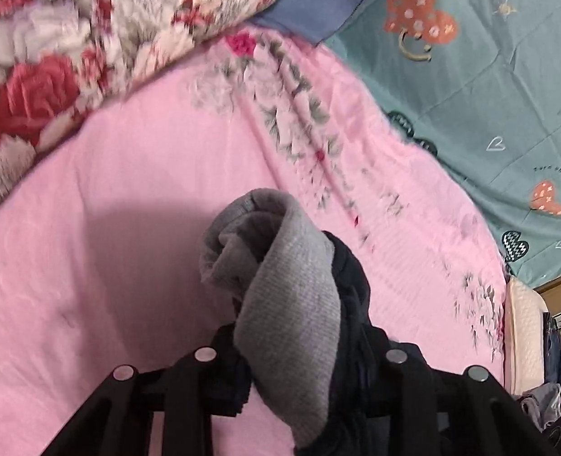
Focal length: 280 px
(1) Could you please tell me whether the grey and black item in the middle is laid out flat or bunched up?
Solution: It is bunched up.
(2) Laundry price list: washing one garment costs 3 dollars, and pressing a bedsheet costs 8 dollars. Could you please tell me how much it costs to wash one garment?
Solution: Washing one garment costs 3 dollars.
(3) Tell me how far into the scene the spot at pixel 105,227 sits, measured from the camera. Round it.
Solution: 0.17 m
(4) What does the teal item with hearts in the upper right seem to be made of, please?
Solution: Fabric
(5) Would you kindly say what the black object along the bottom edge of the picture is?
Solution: A robot gripper
